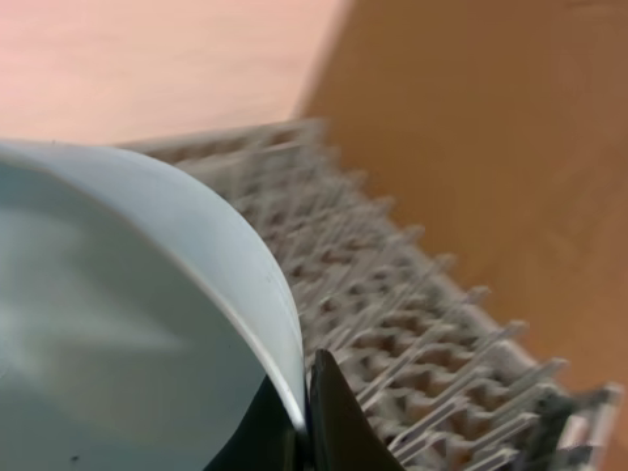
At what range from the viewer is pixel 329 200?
1.861 ft

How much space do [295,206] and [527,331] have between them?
0.36 metres

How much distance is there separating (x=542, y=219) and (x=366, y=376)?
299mm

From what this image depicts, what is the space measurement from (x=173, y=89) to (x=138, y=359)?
0.49m

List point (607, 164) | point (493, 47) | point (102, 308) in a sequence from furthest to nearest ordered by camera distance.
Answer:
point (493, 47), point (607, 164), point (102, 308)

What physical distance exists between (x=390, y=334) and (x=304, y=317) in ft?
0.35

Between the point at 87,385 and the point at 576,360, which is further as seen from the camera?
the point at 576,360

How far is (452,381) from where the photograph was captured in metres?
0.48

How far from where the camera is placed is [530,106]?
511mm

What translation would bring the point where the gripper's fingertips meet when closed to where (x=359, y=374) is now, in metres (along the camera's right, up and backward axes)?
(0.050, -0.107, -0.340)

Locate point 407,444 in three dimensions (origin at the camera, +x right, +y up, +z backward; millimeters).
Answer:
(88, -197, -405)

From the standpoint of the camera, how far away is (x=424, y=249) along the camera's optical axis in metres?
0.66

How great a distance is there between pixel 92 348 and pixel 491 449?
1.408 feet

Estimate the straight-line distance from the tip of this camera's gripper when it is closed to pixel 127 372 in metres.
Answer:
0.07

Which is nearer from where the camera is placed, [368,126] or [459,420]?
[459,420]

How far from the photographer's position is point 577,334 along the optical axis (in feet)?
1.79

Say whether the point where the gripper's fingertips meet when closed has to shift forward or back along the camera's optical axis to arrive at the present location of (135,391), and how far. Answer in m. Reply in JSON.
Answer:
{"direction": "forward", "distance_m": 0.037}

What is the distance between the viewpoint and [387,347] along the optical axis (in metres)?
0.48

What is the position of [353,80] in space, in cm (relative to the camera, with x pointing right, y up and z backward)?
(6.1, 24.0, -65.9)

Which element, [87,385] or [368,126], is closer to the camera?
[87,385]

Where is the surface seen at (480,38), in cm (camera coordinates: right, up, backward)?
(20.4, 24.2, -52.5)

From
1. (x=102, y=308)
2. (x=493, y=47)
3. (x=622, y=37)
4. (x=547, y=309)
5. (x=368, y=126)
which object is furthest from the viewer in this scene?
(x=368, y=126)

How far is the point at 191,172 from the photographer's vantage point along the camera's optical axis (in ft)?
1.57

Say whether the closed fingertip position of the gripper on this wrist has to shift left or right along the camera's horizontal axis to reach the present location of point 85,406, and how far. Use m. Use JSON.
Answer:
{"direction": "left", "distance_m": 0.067}

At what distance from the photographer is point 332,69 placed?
26.76 inches

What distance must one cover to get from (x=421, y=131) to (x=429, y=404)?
0.36 meters

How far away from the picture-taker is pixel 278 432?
0.201 feet
